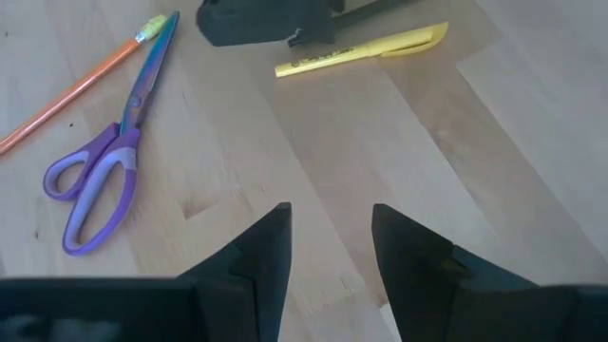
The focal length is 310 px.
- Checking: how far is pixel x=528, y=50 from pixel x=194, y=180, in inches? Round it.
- 11 inches
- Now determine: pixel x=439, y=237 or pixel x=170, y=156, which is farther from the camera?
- pixel x=170, y=156
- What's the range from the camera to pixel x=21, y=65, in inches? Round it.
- 11 inches
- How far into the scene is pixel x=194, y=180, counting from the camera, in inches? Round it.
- 9 inches
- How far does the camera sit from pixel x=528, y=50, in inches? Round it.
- 9 inches
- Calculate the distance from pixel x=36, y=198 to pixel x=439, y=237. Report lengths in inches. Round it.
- 12 inches
